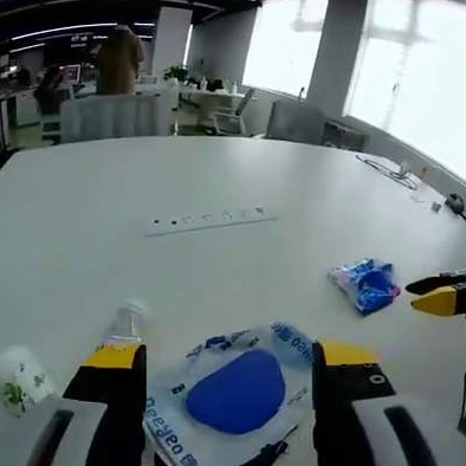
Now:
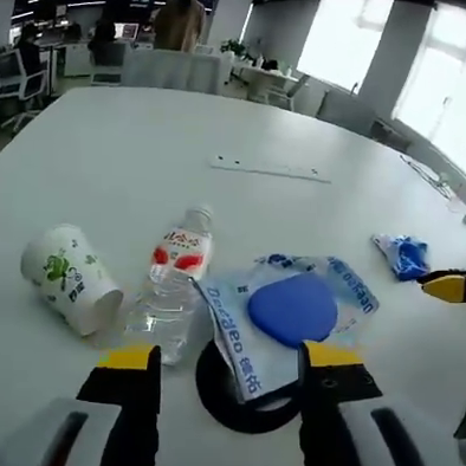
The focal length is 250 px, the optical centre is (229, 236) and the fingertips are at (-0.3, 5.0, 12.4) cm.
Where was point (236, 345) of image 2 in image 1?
[174, 448]
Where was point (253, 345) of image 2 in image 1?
[195, 440]
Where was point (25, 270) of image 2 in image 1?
out of view
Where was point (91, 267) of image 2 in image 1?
[40, 390]
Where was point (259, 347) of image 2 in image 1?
[202, 439]
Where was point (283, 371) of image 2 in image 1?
[228, 458]
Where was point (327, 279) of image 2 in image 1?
[272, 350]
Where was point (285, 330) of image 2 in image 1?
[228, 419]
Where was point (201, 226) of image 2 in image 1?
[131, 328]
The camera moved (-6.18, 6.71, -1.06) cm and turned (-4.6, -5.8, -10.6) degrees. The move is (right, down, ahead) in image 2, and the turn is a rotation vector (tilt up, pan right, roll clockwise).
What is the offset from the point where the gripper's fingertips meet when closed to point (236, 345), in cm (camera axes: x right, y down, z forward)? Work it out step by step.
In image 1: (174, 448)
Lens distortion: too large to triangulate
Depth ≈ 17.1 cm
Right of the camera ≈ 0.5 cm
Down from the camera ≈ 8.0 cm
From the fingertips = (right, down, depth) - fingertips = (0.5, 8.0, 17.1) - (-0.3, 5.0, 12.4) = (0.8, 3.0, 4.7) cm
Between the fingers? no
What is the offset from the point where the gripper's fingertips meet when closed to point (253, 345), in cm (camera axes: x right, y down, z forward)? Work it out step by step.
In image 1: (195, 440)
Lens distortion: too large to triangulate
Depth ≈ 18.7 cm
Right of the camera ≈ 2.0 cm
Down from the camera ≈ 8.8 cm
From the fingertips = (right, down, depth) - fingertips = (2.0, 8.8, 18.7) - (-0.3, 5.0, 12.4) = (2.3, 3.8, 6.3) cm
Between the fingers? no
